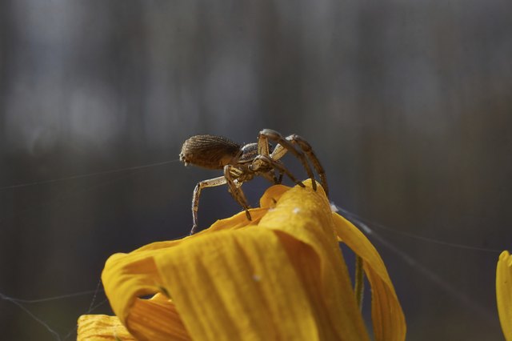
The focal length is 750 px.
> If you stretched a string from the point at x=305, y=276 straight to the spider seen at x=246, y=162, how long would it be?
2.8 cm
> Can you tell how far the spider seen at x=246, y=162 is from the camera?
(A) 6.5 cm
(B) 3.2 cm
A
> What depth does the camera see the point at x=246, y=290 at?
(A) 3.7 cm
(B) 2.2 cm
A
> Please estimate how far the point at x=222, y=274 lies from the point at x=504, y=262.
1.9 cm
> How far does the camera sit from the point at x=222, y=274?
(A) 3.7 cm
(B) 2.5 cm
A
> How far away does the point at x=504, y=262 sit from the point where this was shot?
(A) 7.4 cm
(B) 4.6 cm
B
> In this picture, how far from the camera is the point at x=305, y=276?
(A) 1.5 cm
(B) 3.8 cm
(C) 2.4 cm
B
